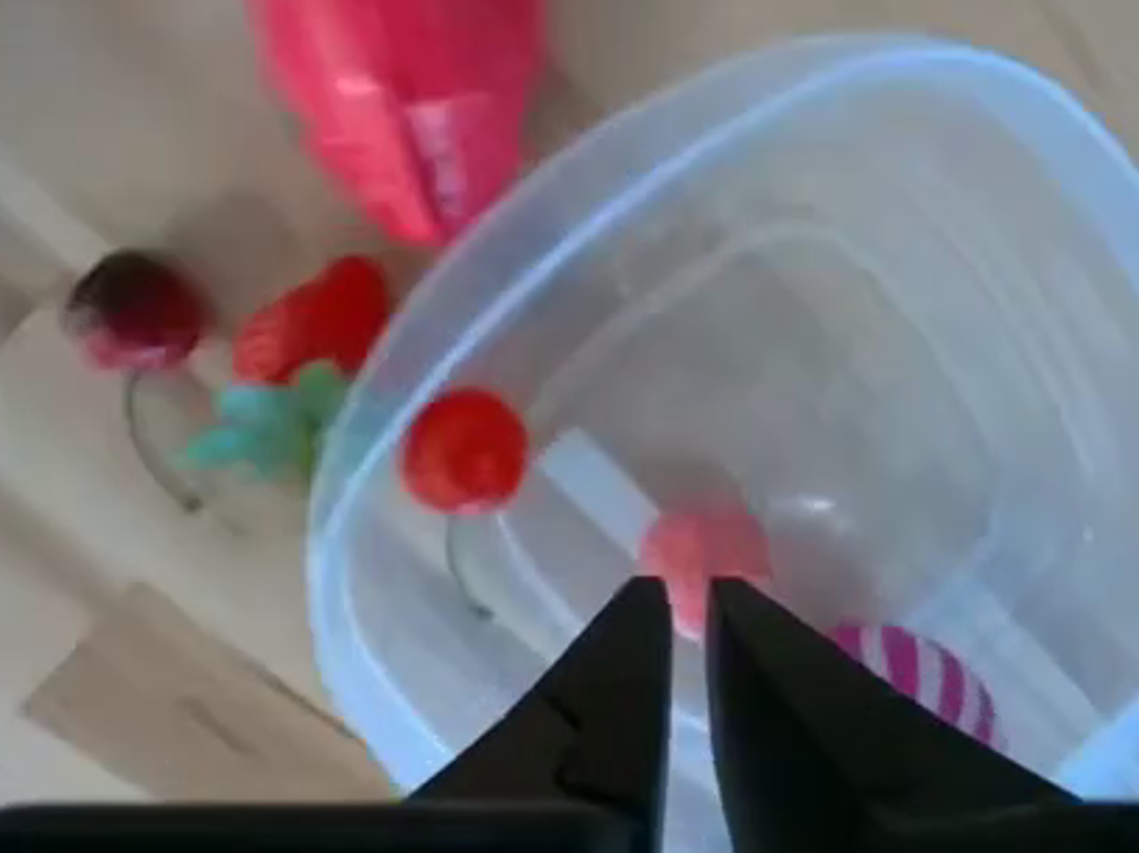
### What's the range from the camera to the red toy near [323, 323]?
0.156 m

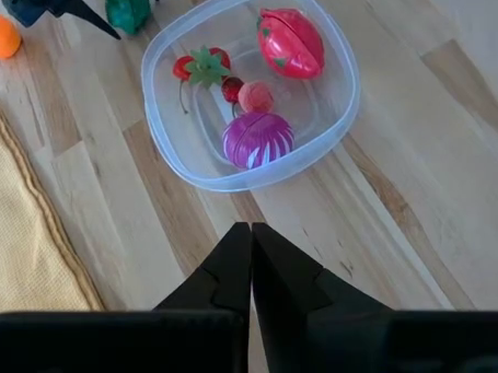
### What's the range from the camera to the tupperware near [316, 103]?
0.287 m

